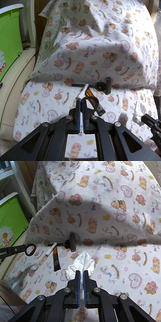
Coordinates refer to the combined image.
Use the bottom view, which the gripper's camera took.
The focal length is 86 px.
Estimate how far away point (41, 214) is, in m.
0.226
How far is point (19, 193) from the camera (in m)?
0.349
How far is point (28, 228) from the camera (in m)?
0.281
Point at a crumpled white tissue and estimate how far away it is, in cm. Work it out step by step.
Location: (81, 264)
Edges: (67, 280), (91, 258)
Span in pixels = sqrt((91 - 67)**2 + (280 - 258)**2) = 33 px
Actual span ~ 5.5 cm
Distance from the camera = focal length * actual span / span in pixels = 86 * 5.5 / 33 = 14.3 cm
